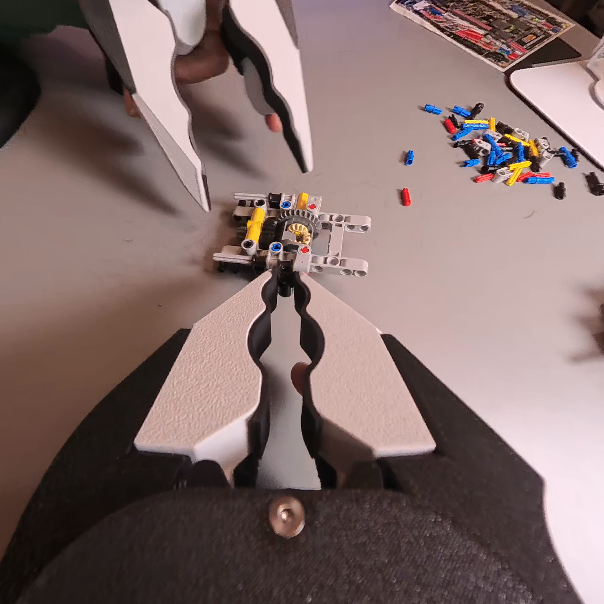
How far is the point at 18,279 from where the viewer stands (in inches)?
6.56

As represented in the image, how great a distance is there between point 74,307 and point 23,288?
3.2cm

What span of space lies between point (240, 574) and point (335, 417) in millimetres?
34

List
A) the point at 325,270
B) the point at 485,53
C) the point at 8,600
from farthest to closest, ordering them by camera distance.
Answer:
the point at 485,53 > the point at 325,270 > the point at 8,600

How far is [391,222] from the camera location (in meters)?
0.223

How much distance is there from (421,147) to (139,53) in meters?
0.218

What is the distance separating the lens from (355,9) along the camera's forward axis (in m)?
0.367

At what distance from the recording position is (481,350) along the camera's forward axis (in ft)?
0.616

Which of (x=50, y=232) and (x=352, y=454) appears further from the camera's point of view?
(x=50, y=232)

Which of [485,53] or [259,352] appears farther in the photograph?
[485,53]

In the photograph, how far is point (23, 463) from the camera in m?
0.130

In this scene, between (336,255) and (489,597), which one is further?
(336,255)

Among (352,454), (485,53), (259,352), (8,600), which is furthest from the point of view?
(485,53)

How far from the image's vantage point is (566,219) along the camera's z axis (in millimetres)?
249

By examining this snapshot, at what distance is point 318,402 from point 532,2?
65.6cm

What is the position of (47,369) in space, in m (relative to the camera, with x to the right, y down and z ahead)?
(-0.128, 0.034, 0.149)

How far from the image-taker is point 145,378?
77 mm

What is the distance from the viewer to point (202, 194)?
0.173 metres

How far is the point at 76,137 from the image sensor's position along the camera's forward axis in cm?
22.0

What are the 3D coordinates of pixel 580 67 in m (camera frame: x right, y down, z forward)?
(0.313, -0.265, 0.361)

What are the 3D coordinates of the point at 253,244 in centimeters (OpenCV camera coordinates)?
(-2.7, -3.2, 16.9)

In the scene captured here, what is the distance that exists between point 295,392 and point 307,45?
0.351 m

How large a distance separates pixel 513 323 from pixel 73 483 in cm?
22.7
